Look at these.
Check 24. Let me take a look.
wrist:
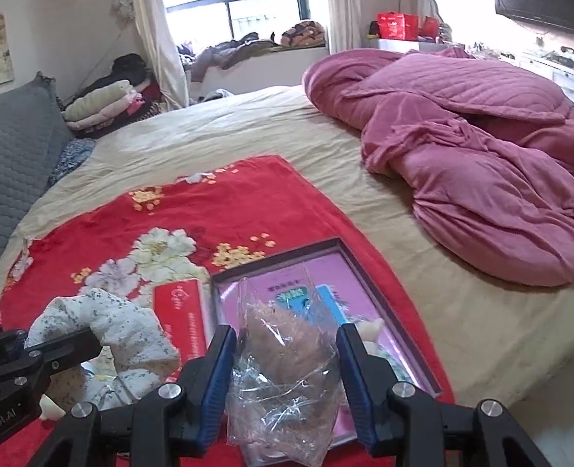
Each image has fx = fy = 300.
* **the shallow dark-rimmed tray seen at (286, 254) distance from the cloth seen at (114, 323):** 0.4 m
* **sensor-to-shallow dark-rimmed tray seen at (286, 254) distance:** 0.5 m
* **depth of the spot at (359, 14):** 2.5 m
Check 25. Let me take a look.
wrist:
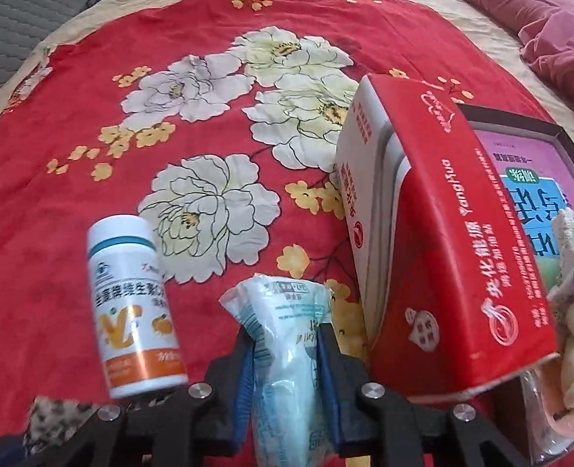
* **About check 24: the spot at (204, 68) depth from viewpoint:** 2.5 m
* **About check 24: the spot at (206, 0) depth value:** 2.6 m
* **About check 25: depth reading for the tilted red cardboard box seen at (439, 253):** 0.1 m
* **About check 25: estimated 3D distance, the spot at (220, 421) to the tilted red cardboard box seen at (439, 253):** 0.1 m
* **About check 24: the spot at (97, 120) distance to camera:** 1.6 m
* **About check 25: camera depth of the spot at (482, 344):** 0.1 m
